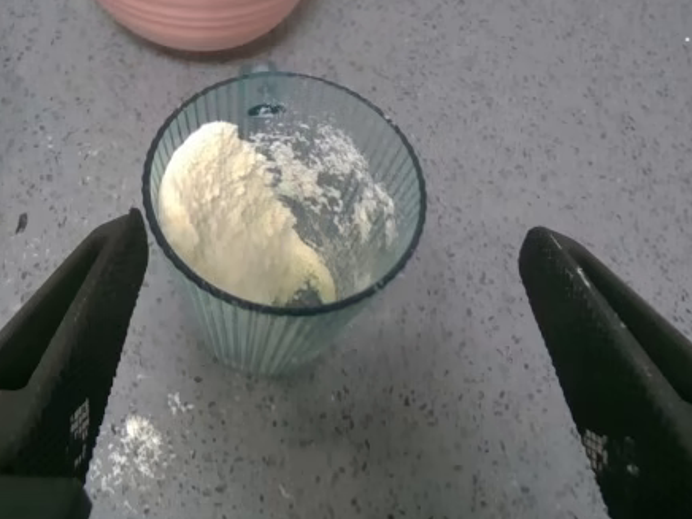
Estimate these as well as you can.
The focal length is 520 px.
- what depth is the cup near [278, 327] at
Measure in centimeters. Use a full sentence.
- Measured from the camera, the cup near [278, 327] is 14.1 cm away.
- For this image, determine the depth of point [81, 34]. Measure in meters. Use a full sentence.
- Point [81, 34] has a depth from the camera of 0.294 m.
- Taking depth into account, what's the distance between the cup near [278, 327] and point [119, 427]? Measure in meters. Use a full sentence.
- Measured in 3D, the distance from the cup near [278, 327] to point [119, 427] is 0.116 m.
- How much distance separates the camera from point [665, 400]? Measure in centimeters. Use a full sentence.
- The depth of point [665, 400] is 7.8 cm.
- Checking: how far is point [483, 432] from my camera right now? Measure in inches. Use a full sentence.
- In camera coordinates, point [483, 432] has a depth of 9.6 in.
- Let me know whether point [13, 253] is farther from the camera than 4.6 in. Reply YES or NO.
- YES
